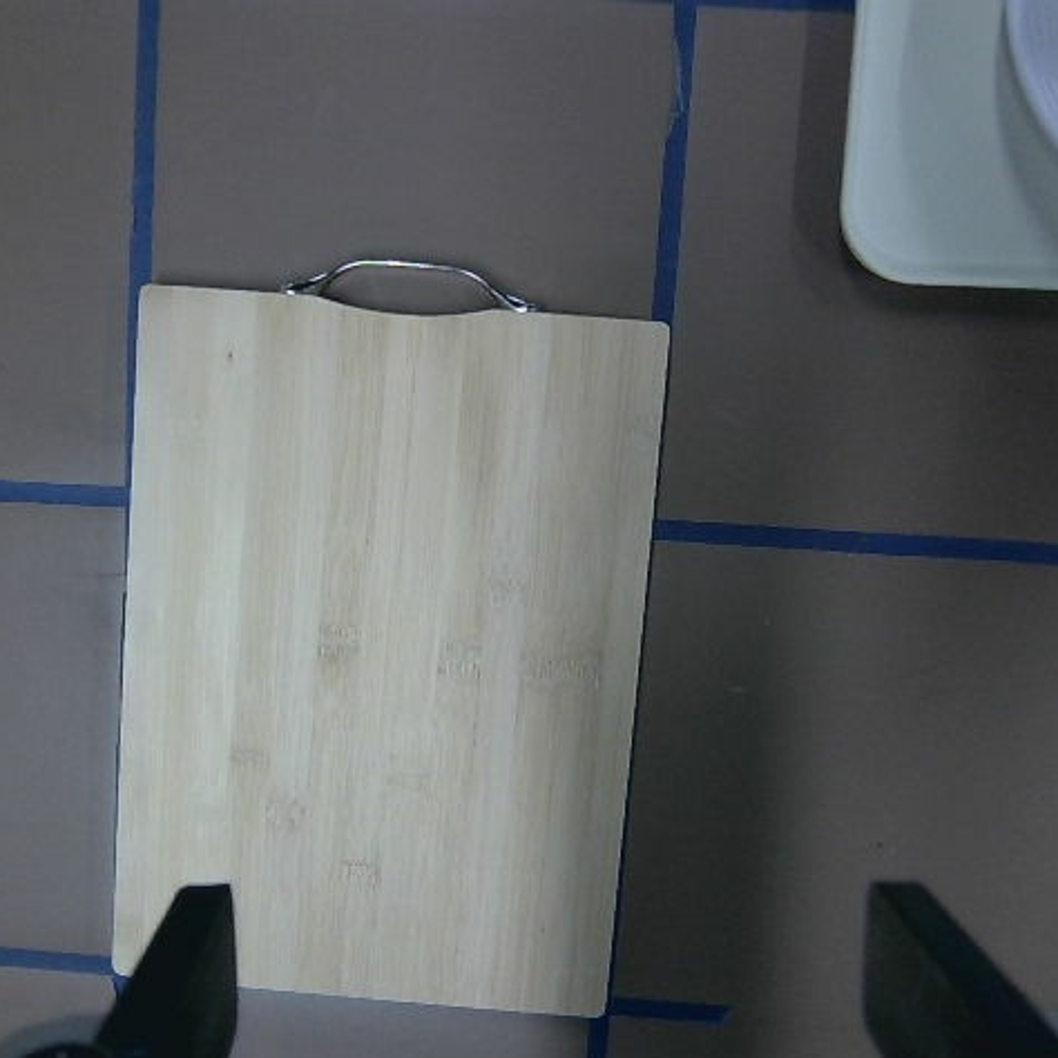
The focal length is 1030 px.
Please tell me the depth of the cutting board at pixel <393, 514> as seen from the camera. 48.2 cm
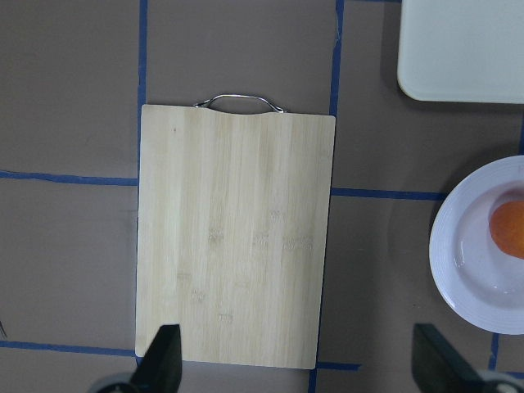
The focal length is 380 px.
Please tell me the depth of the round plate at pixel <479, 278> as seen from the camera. 48.6 cm
